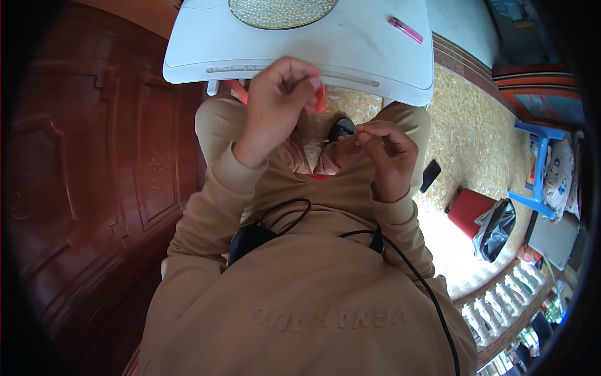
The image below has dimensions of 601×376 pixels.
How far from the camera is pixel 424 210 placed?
0.88 m

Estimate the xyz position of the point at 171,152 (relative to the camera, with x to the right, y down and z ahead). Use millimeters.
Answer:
(-493, -119, 613)

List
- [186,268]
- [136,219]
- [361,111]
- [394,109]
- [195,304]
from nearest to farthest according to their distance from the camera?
[195,304] < [186,268] < [394,109] < [136,219] < [361,111]

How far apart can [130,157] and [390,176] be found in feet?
2.13

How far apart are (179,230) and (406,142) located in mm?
349

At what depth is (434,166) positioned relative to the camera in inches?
32.08

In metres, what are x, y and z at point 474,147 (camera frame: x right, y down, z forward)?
(1.036, -0.214, 0.766)

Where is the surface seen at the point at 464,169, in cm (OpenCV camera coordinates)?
(95.7, -8.4, 80.9)

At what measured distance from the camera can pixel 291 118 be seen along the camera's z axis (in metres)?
0.20

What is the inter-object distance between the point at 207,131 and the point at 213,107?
0.06 m

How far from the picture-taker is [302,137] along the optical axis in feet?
2.66

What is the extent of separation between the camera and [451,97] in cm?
71.5

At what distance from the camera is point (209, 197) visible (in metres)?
0.23

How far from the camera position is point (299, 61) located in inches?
7.72

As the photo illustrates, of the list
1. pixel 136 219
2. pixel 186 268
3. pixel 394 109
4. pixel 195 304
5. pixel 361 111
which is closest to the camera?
pixel 195 304

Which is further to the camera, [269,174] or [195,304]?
[269,174]

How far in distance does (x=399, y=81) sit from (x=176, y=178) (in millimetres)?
832

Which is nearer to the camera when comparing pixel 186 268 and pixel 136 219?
pixel 186 268

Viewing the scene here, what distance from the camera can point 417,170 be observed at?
0.39 metres

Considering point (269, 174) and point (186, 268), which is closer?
point (186, 268)

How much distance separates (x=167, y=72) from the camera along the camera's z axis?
0.30 meters

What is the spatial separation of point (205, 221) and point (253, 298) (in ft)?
0.40

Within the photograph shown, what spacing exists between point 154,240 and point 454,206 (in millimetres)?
1425
